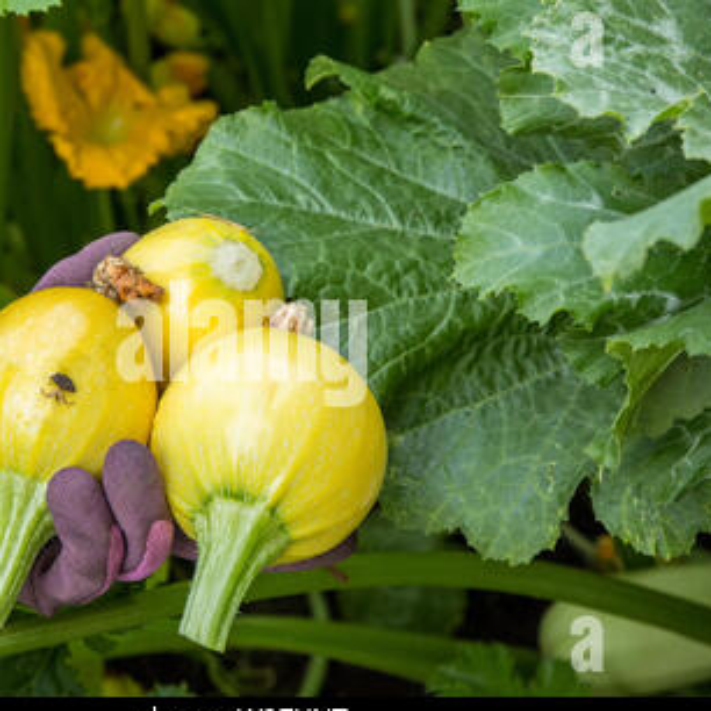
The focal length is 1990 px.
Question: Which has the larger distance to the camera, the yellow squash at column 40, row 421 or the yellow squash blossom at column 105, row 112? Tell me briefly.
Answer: The yellow squash blossom, I'd say.

